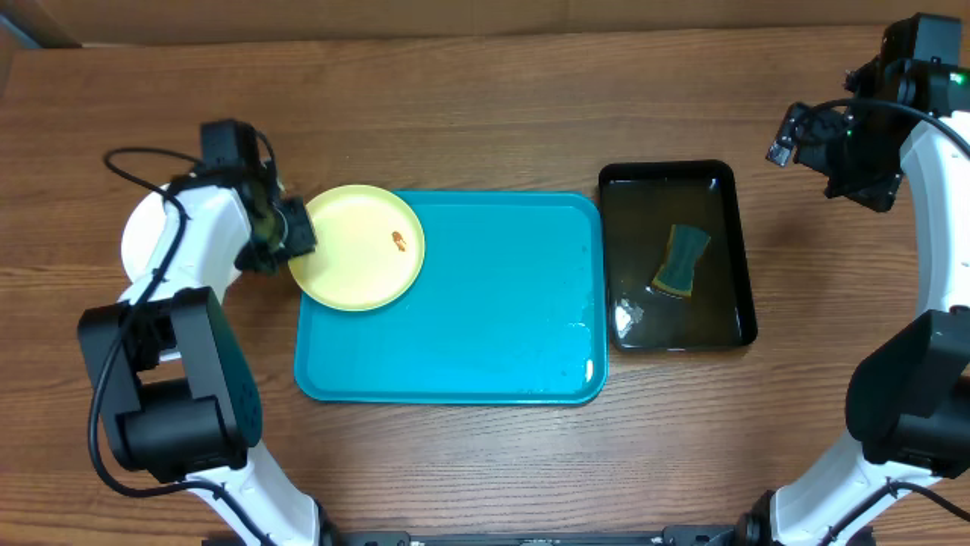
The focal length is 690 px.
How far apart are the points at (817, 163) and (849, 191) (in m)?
0.051
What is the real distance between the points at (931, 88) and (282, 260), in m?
0.681
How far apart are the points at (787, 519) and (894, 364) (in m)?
0.243
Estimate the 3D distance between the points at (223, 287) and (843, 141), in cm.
60.2
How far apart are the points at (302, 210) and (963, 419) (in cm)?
68.5
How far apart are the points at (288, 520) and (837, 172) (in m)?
0.642
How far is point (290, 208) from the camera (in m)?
0.842
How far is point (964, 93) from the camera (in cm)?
53.6
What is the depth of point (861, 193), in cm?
72.5
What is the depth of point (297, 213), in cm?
84.1
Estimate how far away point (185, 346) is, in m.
0.478
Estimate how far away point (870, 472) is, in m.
0.532
